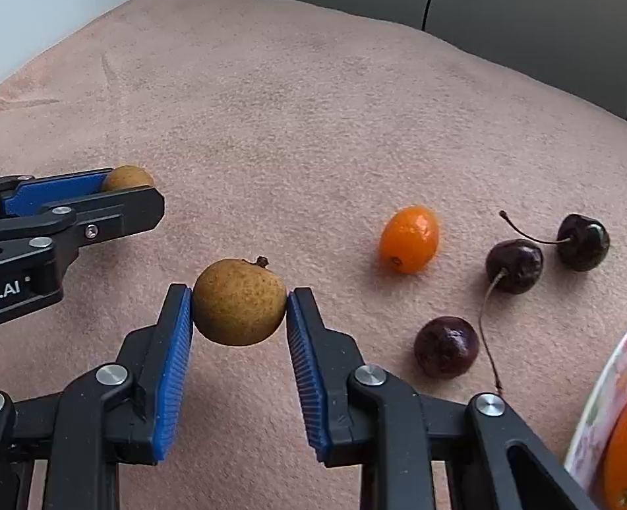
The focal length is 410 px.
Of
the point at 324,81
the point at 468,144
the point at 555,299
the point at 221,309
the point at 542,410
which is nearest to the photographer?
the point at 221,309

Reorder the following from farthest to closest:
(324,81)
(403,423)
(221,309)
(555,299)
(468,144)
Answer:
(324,81) → (468,144) → (555,299) → (221,309) → (403,423)

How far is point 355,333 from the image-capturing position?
0.160m

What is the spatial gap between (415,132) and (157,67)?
195mm

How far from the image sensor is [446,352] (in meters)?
0.139

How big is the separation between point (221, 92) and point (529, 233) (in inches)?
7.95

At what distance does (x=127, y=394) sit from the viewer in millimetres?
74

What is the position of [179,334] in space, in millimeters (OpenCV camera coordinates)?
(-33, 21, 98)

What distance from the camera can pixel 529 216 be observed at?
0.599ft

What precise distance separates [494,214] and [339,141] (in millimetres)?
91

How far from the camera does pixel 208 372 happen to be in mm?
151

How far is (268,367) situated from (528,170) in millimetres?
166

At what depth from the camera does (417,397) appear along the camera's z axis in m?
0.079

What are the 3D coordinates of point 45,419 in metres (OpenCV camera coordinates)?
(-0.051, 0.036, 0.064)

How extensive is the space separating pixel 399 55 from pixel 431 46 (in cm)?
3.1

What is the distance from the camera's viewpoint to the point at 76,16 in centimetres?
30.0

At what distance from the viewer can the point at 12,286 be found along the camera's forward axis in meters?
0.083

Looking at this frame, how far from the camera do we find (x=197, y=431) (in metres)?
0.138

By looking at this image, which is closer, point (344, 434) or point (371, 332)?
point (344, 434)

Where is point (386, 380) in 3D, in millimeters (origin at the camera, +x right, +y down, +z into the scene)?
(16, 27, 84)

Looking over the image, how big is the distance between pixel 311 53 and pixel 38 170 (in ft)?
0.665

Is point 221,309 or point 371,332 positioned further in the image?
point 371,332

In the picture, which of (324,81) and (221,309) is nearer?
(221,309)
